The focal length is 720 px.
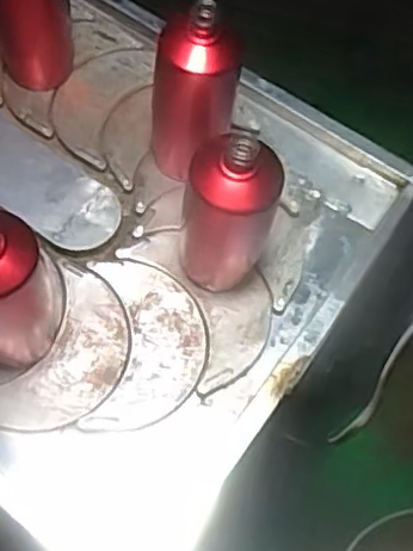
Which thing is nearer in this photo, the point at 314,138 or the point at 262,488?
the point at 314,138

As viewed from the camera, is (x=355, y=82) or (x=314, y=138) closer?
(x=314, y=138)

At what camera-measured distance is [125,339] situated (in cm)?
70.7

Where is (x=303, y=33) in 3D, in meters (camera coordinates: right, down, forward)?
(0.282, -0.703, 2.111)

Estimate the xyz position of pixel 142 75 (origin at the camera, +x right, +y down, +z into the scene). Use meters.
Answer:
(-0.076, -0.235, 0.849)

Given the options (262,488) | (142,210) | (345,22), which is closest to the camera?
(142,210)

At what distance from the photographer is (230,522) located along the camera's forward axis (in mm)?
1287

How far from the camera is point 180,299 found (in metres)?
0.73

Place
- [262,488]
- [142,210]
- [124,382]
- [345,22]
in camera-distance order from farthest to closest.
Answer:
[345,22] > [262,488] > [142,210] > [124,382]

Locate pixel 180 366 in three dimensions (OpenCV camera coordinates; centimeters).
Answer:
(-2.5, 8.8, 69.9)

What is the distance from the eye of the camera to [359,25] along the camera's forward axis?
6.585 ft

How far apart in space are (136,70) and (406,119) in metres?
1.51

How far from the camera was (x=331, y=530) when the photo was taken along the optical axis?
4.179ft

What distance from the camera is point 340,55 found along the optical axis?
210.7 centimetres

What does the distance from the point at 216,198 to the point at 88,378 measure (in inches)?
8.79

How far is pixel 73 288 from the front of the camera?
0.72 metres

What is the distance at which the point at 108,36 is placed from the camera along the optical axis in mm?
866

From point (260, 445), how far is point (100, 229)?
2.318 feet

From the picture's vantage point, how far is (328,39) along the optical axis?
2094 mm

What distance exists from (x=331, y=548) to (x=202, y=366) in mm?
716

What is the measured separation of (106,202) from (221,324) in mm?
178

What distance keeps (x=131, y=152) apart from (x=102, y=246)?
0.412 feet

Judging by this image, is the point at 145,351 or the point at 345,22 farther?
the point at 345,22
